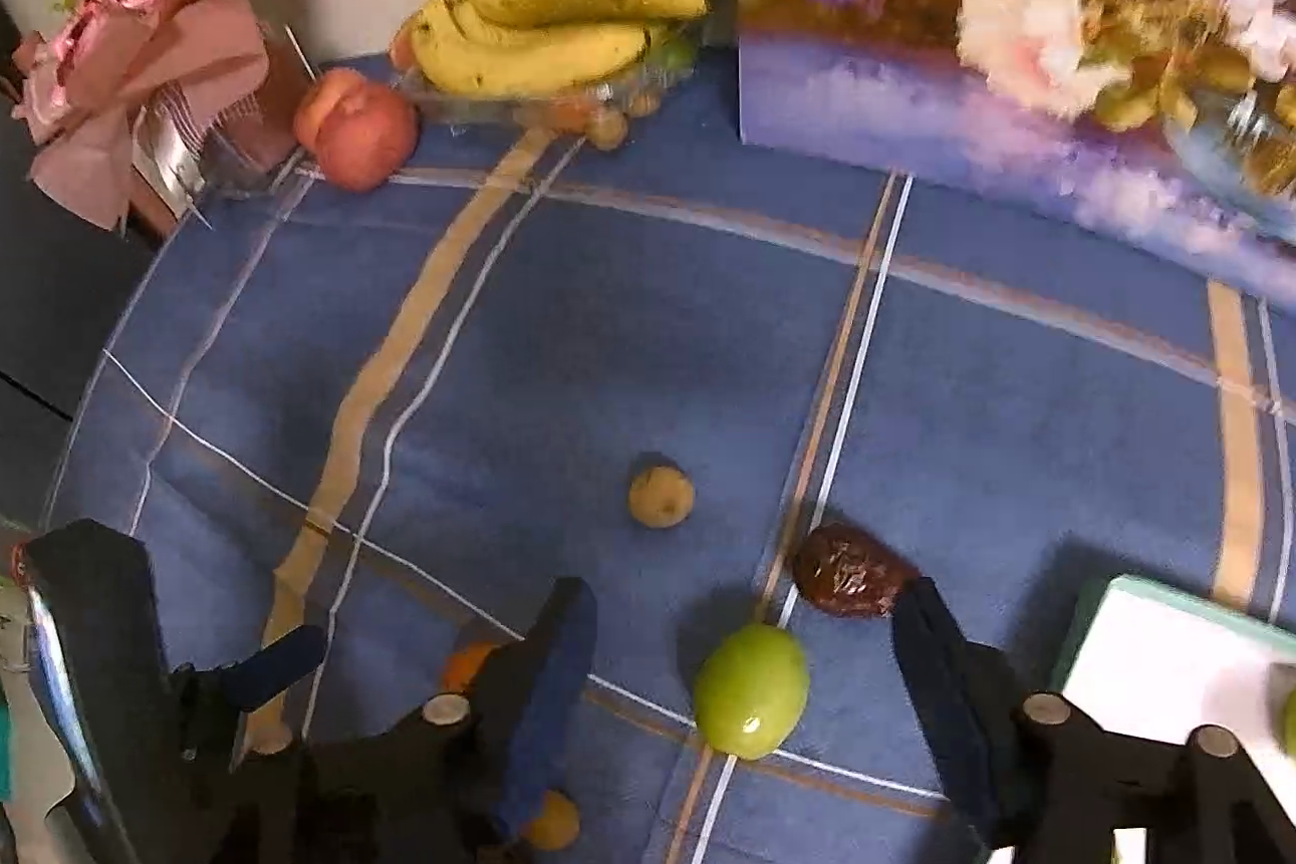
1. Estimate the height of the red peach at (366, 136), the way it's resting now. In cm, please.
I'd say 5.4 centimeters.
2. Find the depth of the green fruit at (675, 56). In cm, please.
Looks like 31.7 centimeters.
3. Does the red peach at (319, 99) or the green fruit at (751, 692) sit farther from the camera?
Probably the red peach.
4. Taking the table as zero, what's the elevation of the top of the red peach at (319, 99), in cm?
It reaches 5.5 centimeters.
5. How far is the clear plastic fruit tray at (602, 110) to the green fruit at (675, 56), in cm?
Roughly 5.5 centimeters in a straight line.
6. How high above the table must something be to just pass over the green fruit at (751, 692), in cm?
Its top is 3.1 centimeters up.
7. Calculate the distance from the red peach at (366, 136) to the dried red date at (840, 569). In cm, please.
Around 38.7 centimeters, point to point.
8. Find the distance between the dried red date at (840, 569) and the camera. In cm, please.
About 21.5 centimeters from the camera.
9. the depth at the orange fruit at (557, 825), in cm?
The camera is 19.2 centimeters from the orange fruit at (557, 825).
